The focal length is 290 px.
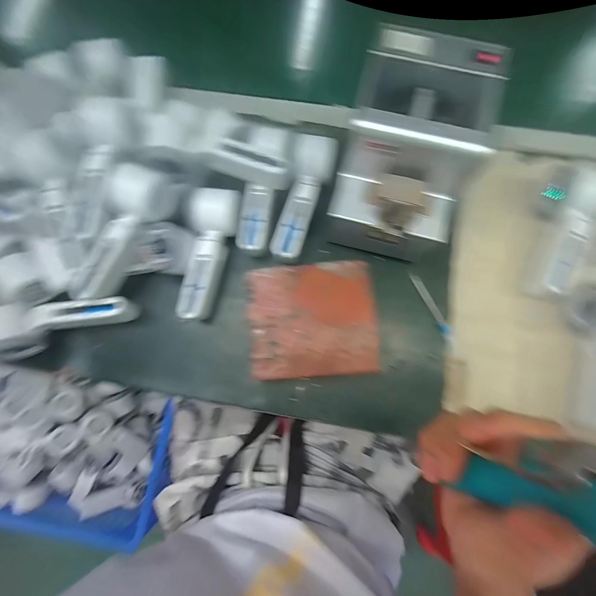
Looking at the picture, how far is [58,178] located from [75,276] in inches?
4.78

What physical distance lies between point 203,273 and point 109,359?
0.188 m

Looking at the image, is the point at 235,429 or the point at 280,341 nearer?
the point at 280,341

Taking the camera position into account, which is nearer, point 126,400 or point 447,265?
point 447,265

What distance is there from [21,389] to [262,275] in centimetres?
70.0

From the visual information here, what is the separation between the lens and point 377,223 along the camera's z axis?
0.322 meters

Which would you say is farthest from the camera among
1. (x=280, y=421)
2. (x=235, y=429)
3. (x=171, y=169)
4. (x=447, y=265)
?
(x=280, y=421)

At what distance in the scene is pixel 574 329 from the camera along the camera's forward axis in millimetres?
349

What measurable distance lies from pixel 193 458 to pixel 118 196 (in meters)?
0.426

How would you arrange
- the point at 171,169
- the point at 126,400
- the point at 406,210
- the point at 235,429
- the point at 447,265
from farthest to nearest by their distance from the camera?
the point at 126,400 → the point at 235,429 → the point at 447,265 → the point at 171,169 → the point at 406,210

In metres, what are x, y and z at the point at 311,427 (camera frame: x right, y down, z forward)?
(0.025, 0.236, 0.527)

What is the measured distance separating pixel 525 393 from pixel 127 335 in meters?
0.503

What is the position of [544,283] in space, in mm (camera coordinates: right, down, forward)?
(293, -17, 344)

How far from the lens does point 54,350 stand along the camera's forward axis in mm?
364

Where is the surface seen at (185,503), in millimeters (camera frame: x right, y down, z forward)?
(-172, 313, 443)

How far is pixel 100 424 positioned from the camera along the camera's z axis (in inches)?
25.14

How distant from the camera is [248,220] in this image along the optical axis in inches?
14.25

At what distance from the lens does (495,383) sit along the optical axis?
1.146 feet

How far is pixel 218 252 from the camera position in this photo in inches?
14.02

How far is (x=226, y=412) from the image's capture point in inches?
20.47

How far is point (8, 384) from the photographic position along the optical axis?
673mm

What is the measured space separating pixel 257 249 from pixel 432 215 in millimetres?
204

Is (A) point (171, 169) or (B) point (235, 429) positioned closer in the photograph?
(A) point (171, 169)
